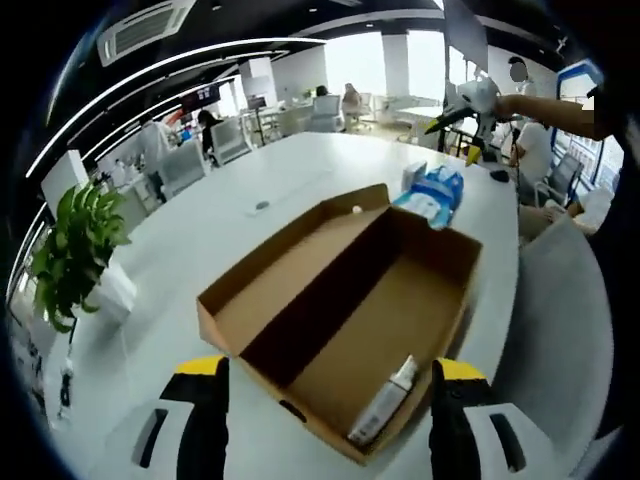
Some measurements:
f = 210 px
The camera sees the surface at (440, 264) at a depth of 31.0 centimeters.
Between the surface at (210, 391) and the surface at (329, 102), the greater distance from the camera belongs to the surface at (329, 102).
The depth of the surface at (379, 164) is 63.9 centimeters.
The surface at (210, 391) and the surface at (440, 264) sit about 33.7 centimeters from each other.
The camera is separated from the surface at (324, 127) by 251.8 centimeters.
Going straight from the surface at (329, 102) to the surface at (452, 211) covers 296.3 centimeters.
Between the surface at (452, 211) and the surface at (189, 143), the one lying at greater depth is the surface at (189, 143).
